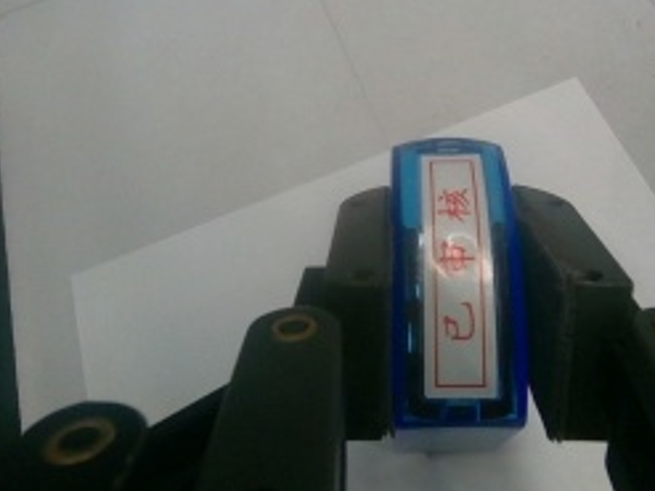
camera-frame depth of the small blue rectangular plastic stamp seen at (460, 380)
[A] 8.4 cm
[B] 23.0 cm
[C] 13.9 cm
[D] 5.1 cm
[A]
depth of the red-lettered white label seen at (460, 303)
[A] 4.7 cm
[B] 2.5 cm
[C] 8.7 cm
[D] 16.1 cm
[C]
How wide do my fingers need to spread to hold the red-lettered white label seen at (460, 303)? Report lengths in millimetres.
10 mm
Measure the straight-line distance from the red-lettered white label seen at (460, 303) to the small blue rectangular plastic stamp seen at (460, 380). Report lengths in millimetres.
11 mm
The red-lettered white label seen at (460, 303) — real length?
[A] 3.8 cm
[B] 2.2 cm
[A]
